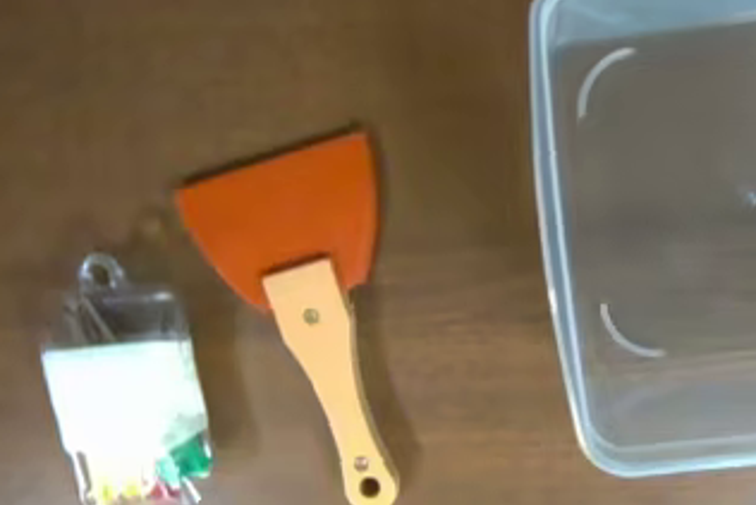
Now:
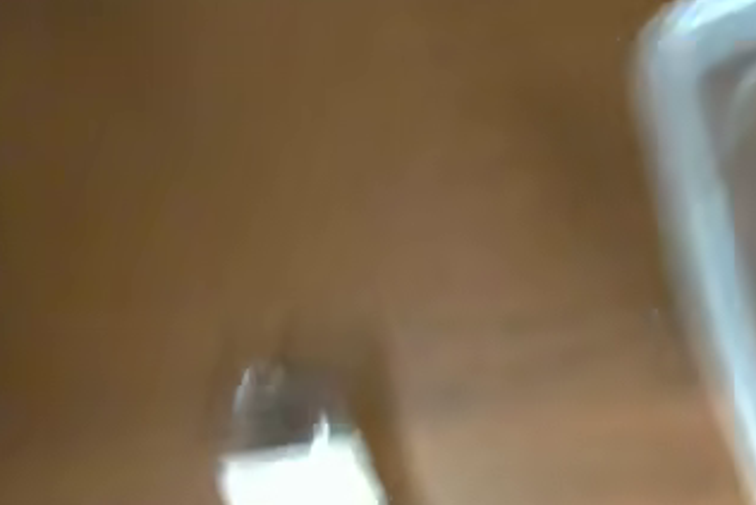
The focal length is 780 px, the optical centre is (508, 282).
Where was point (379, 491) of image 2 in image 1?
[201, 400]
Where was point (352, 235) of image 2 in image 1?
[216, 148]
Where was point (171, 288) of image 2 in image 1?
[9, 174]
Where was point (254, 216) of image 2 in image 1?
[116, 115]
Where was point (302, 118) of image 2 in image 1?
[183, 28]
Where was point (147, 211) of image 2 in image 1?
out of view
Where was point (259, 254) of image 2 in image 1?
[114, 153]
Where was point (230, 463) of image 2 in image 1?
[53, 356]
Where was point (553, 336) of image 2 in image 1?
[395, 267]
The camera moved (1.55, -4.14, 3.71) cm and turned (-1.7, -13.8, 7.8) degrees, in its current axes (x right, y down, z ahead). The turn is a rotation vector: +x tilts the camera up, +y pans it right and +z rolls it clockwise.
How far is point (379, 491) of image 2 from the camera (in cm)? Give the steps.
In image 1: (201, 400)
Lens distortion: small
With the camera's turn undone = (201, 400) rotated by (1.7, 13.8, -7.8) degrees = (419, 396)
Shift in y = 396 - 491 = -95 px
Pixels from centre = 396 - 282 = 114 px
Depth = (focal length · move down - pixels from centre · move ahead) / shift = (780 · (-4.14) - 114 · 3.71) / (-95) = (-3229.2 - 422.94) / (-95) = -3652.14 / (-95) = 38.4 cm
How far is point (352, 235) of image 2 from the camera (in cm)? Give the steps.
In image 1: (216, 148)
Lens distortion: small
With the camera's turn undone = (216, 148) rotated by (1.7, 13.8, -7.8) degrees = (399, 159)
Shift in y = 159 - 235 = -76 px
Pixels from centre = 159 - 282 = -123 px
Depth = (focal length · move down - pixels from centre · move ahead) / shift = (780 · (-4.14) - (-123) · 3.71) / (-76) = (-3229.2 - (-456.33)) / (-76) = -2772.87 / (-76) = 36.5 cm
